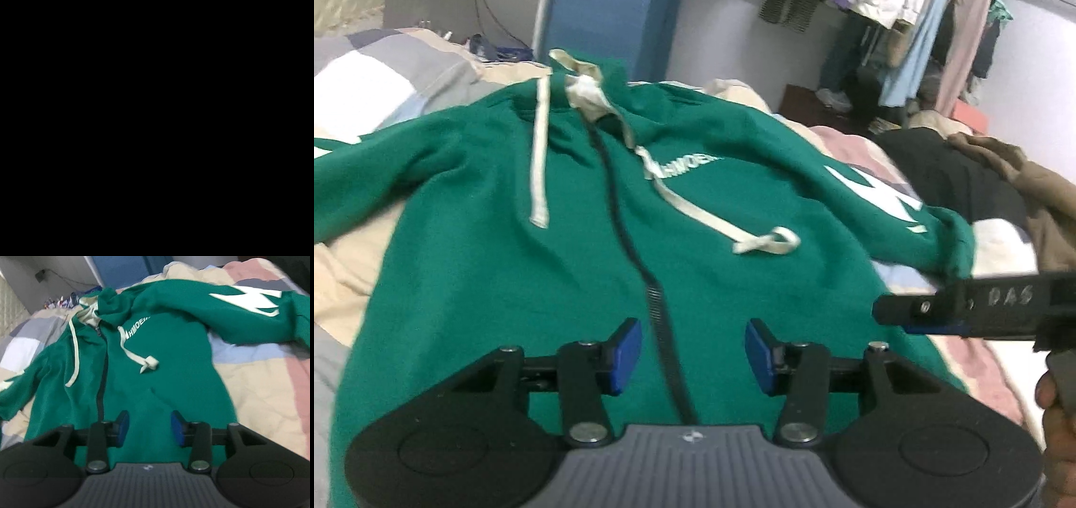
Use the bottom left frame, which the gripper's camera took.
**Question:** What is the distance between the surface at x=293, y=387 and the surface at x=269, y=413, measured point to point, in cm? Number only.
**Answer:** 7.1

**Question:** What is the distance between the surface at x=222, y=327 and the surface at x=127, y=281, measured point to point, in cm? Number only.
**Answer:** 126.8

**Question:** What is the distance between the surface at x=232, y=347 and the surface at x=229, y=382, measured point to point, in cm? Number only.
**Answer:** 8.3

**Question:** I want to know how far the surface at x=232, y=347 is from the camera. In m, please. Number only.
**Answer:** 0.313

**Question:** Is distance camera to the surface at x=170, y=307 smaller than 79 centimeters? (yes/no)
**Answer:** yes

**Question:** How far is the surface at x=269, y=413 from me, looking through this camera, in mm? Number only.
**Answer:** 219

